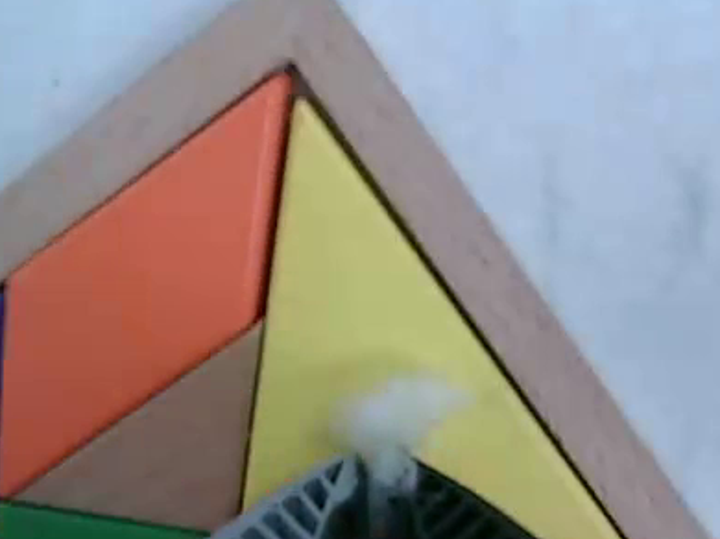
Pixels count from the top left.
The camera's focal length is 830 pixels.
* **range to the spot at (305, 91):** 11.8 centimeters
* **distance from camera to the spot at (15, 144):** 12.6 centimeters
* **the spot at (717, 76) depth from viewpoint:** 11.5 centimeters
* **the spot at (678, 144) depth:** 11.7 centimeters
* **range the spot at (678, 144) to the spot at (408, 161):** 3.8 centimeters
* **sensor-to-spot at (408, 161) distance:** 11.9 centimeters
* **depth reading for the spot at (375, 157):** 11.9 centimeters
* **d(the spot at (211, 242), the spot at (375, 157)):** 2.6 centimeters
